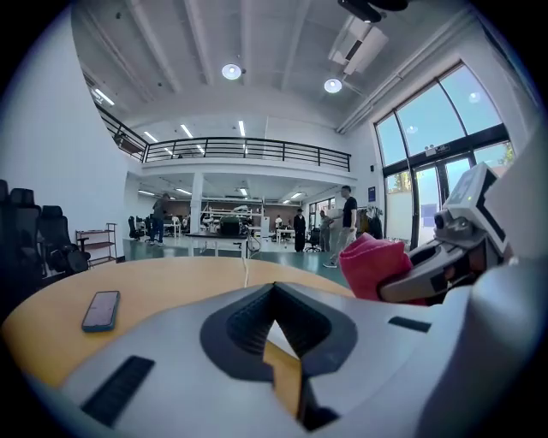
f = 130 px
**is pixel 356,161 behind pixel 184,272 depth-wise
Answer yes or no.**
Yes.

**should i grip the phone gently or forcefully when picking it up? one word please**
gently

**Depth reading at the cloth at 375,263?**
Close to 0.4 ft.

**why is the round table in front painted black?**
it isn't, it's a light wood color

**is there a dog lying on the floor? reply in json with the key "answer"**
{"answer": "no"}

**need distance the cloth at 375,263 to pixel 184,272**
approx 2.1 ft

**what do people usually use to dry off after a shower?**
a towel

